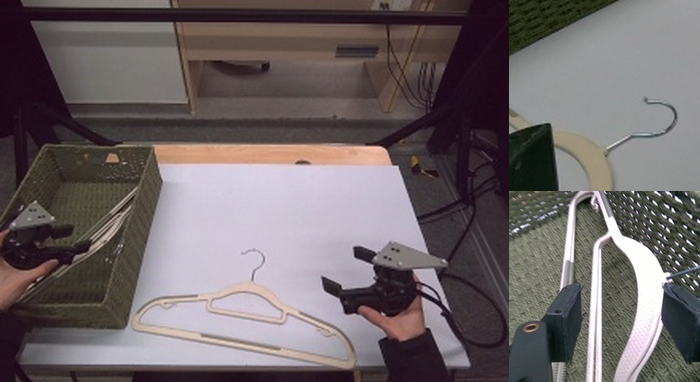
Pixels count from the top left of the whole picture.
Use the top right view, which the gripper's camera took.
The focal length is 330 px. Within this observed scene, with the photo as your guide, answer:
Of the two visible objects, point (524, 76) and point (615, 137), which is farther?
point (524, 76)

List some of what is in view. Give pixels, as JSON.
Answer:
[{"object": "hanger", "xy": [581, 154]}]

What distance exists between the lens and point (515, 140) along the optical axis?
0.273ft

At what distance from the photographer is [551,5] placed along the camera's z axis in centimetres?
46.7

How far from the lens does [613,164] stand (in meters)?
0.277

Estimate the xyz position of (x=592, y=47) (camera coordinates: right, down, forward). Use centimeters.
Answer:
(-1.3, -6.1, 43.4)

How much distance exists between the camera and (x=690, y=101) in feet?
1.026

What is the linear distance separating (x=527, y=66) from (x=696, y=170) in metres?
0.261

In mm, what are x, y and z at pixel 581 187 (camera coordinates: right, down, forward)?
(-17, 74, 268)

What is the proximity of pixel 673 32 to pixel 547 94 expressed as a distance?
175mm

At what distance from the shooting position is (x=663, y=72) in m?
0.359

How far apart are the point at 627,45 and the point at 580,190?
211mm

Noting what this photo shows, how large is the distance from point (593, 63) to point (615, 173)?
0.557ft

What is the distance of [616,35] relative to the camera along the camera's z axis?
446 mm

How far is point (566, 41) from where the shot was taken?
0.459 meters

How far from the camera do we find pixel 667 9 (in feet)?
1.544

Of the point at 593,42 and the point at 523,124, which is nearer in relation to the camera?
the point at 523,124

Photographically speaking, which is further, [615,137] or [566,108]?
[566,108]
